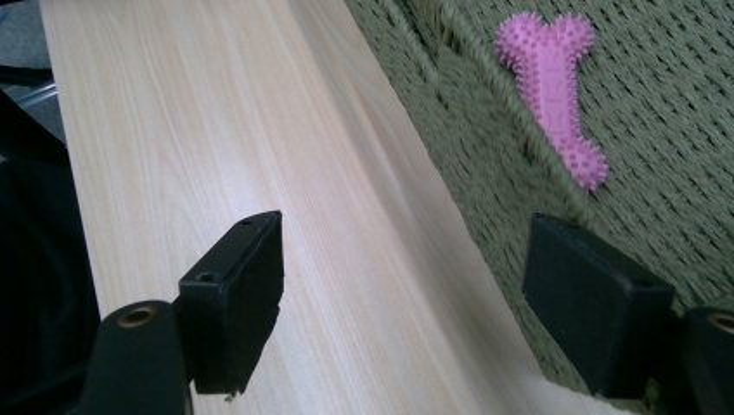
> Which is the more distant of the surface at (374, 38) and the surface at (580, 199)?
surface at (374, 38)
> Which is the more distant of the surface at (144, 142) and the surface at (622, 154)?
surface at (144, 142)
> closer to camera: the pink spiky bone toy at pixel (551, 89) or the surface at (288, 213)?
pink spiky bone toy at pixel (551, 89)
